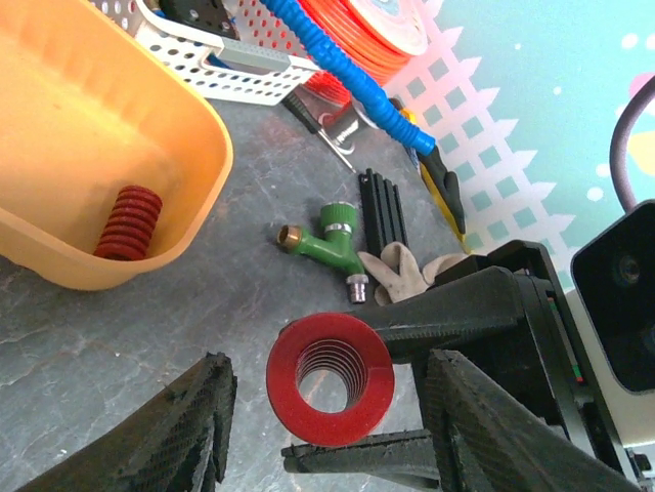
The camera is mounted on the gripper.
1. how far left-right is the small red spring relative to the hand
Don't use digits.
five inches to the left
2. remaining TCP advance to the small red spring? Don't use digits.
six inches
